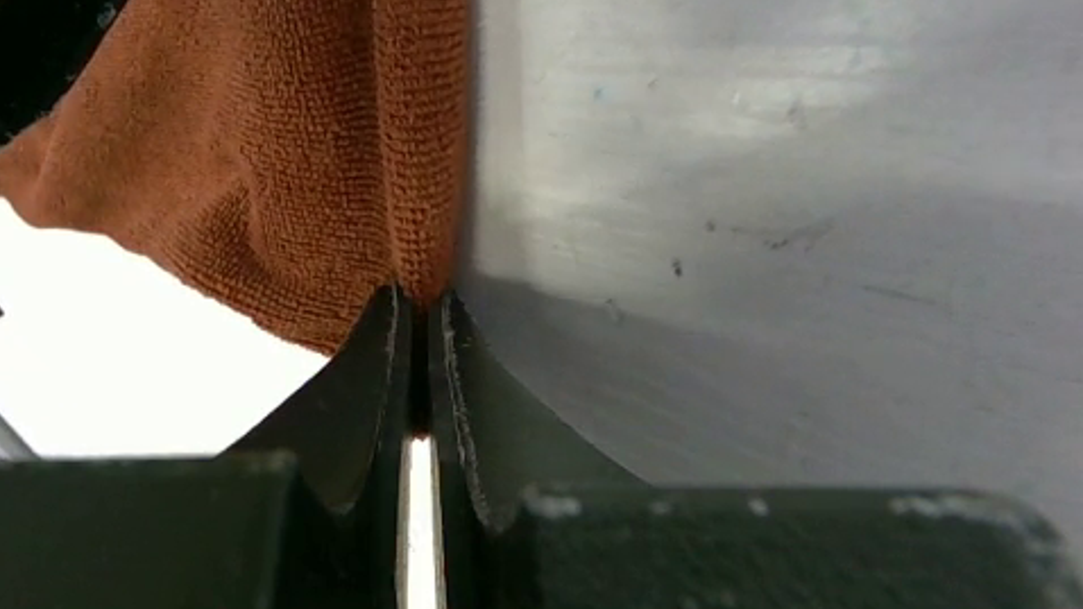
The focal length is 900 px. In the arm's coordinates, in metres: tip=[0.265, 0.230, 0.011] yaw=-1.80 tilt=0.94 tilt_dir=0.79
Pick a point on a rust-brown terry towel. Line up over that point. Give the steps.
Rust-brown terry towel: at (259, 132)
Where the gripper would land: (446, 300)
Error right in the picture: about -0.032 m
Error up in the picture: about 0.025 m
Picture right, in the arm's axes = (cos(yaw), sin(yaw)) = (cos(-1.80), sin(-1.80)) = (-0.227, -0.974)
Picture up, in the arm's axes = (-sin(yaw), cos(yaw)) = (0.974, -0.227)
Move = error right * picture right + error up * picture up = -0.032 * (-0.227, -0.974) + 0.025 * (0.974, -0.227) = (0.032, 0.025) m
Target = tip + move = (0.265, 0.230) + (0.032, 0.025) = (0.297, 0.255) m
Distance to move = sqrt(0.032^2 + 0.025^2) = 0.041 m
Lined up to begin with (within 0.02 m)? 0.041 >= 0.02, so no
